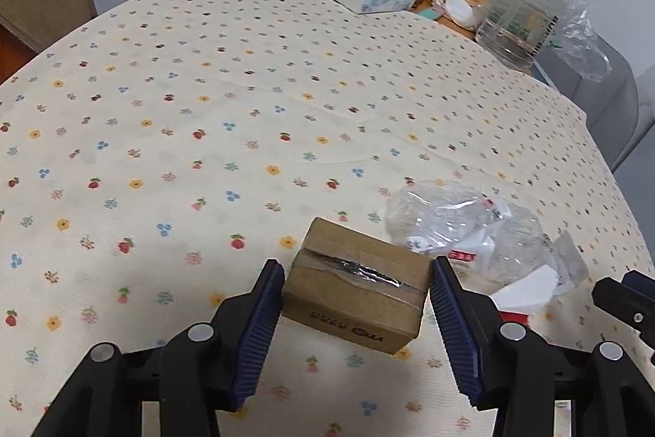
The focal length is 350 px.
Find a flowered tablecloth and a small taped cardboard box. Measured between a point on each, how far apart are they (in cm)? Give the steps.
Flowered tablecloth: pixel (185, 131), depth: about 19.8 cm
Small taped cardboard box: pixel (355, 294), depth: about 10.6 cm
Gap in the image plane: about 12.5 cm
Depth gap = 19.8 - 10.6 = 9.2 cm
Straight-line distance = sqrt(gap in the image plane^2 + depth gap^2) = sqrt(12.5^2 + 9.2^2) = 15.5 cm
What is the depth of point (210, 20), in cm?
30.8
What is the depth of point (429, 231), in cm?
17.4
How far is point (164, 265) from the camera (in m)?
0.140
